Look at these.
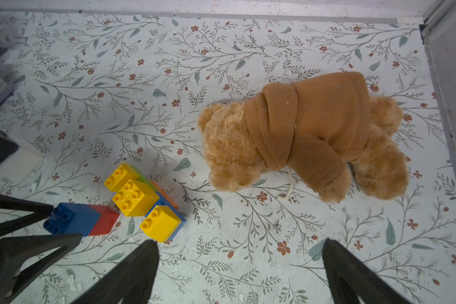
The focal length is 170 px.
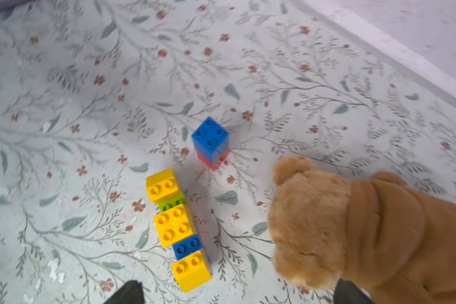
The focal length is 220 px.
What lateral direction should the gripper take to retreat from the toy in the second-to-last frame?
Right
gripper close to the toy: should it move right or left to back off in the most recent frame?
Left
